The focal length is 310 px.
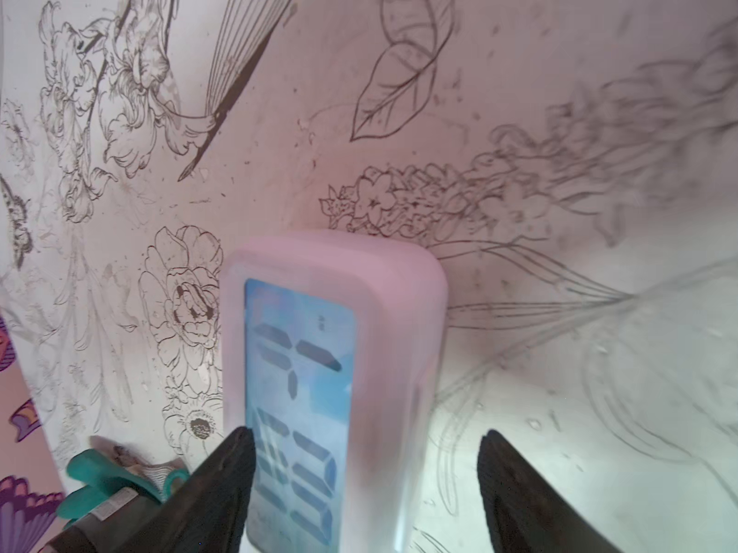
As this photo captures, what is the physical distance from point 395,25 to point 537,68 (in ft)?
0.171

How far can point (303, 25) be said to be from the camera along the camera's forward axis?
127 millimetres

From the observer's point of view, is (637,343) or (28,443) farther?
(28,443)

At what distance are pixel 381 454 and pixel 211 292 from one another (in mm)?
141

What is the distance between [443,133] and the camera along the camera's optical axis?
0.111 m

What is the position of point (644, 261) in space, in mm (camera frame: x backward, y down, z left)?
(-94, -4, -82)

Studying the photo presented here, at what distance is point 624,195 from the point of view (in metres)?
0.093

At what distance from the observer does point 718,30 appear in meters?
0.078

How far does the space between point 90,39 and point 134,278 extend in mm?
144

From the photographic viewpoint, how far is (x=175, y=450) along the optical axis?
0.241 meters

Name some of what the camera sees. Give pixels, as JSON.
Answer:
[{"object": "alarm", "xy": [333, 336]}]

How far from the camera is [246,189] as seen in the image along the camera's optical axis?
0.157 m

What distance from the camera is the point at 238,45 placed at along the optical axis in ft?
0.470

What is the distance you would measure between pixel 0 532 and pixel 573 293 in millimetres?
673

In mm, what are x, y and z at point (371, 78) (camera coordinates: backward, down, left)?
(-119, -72, -1)

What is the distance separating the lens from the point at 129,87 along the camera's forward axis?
183mm

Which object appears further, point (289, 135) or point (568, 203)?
point (289, 135)

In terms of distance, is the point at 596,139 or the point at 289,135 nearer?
the point at 596,139
